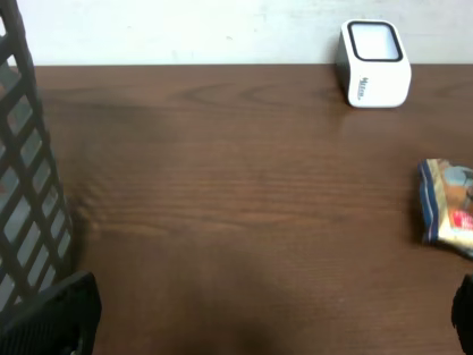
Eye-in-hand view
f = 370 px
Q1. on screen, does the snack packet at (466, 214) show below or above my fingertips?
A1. above

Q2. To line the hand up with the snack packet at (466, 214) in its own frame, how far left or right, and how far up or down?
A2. 16.1 cm to the right and 10.1 cm down

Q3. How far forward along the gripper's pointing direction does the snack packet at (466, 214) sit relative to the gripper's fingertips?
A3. ~18.6 cm

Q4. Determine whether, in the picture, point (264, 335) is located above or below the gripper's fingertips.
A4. below

